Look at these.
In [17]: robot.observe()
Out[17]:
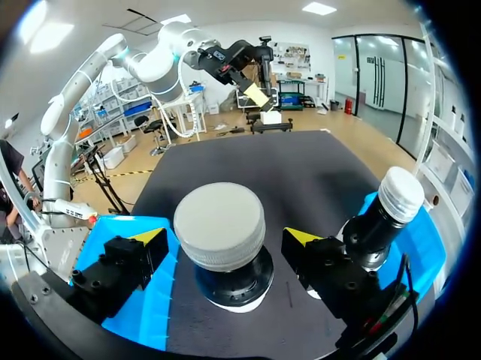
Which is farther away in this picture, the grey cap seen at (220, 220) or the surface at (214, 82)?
the surface at (214, 82)
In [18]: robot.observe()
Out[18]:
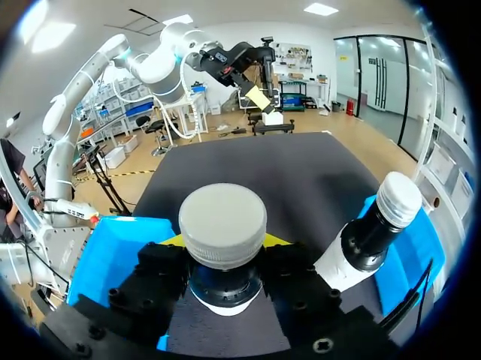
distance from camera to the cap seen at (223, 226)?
approx. 0.069 m
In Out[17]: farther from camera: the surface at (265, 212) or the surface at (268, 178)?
the surface at (268, 178)
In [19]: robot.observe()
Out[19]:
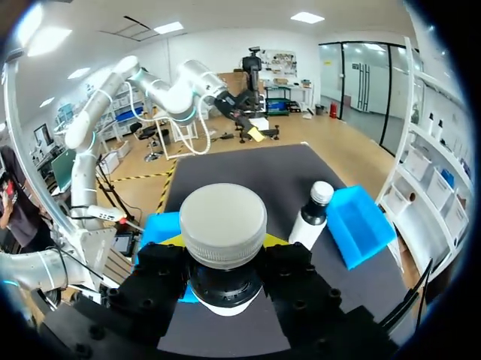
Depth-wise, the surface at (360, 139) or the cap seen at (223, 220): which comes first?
the cap seen at (223, 220)
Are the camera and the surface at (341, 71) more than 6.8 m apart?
nope
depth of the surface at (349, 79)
approx. 2.636 m
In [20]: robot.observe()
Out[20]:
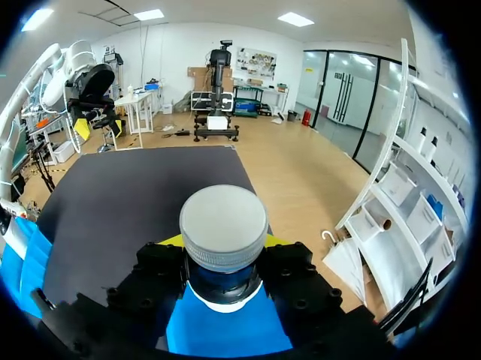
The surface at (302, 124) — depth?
approx. 3.724 m
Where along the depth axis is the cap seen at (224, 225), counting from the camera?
approx. 0.062 m
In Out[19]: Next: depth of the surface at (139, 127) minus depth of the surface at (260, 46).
approx. -0.874 m
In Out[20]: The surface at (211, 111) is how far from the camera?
approx. 2.385 m
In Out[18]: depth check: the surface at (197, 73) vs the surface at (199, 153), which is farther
the surface at (197, 73)
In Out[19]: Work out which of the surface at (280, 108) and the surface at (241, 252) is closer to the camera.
the surface at (241, 252)
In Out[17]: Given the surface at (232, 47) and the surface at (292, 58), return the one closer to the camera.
the surface at (232, 47)
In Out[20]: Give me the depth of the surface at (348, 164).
approx. 2.277 m
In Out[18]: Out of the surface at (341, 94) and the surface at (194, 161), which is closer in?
the surface at (194, 161)
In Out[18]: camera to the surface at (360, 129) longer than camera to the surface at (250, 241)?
yep
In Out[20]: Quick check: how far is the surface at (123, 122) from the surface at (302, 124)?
approx. 4.063 m
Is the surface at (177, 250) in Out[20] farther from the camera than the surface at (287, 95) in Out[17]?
nope
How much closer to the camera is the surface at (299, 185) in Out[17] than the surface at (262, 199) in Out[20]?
1.123 m
